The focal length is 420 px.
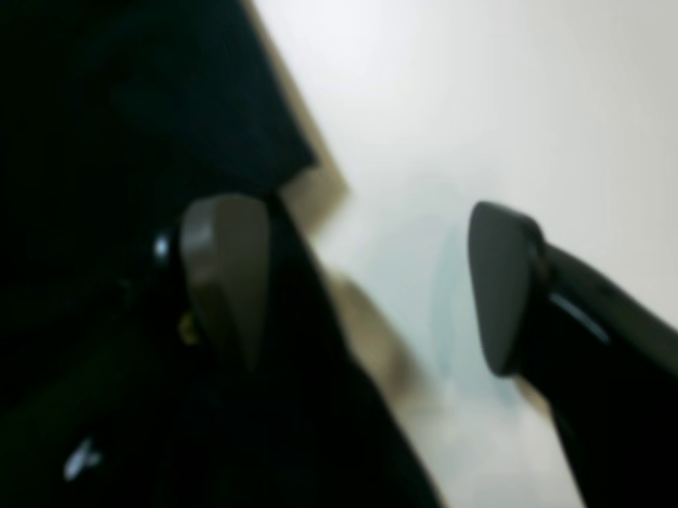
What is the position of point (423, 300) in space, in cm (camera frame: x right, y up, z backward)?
(2.7, -1.5, -13.0)

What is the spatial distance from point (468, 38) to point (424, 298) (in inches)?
3.08

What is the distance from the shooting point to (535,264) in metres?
0.08

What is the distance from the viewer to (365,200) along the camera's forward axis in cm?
13.3

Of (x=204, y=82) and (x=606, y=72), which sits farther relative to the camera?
(x=204, y=82)

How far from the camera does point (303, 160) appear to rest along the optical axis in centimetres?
14.0

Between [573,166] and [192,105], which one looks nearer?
[573,166]

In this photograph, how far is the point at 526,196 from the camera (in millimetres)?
117

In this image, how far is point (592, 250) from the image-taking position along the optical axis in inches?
4.40

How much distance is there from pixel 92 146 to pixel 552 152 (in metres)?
0.16

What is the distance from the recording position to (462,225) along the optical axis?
0.12 m

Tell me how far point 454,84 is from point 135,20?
0.393 ft

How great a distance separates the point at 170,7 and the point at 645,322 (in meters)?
0.17

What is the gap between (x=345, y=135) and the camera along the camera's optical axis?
0.13 m

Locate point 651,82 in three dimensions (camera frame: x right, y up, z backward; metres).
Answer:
(0.082, 0.045, -0.104)

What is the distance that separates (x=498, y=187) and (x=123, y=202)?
0.13 meters

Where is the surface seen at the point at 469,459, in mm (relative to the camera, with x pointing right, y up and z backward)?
(42, -66, -129)

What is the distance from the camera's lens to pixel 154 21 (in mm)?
156

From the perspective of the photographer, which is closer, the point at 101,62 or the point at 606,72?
the point at 606,72

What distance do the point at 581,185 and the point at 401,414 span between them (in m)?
0.09

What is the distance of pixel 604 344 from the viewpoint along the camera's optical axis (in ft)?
0.21
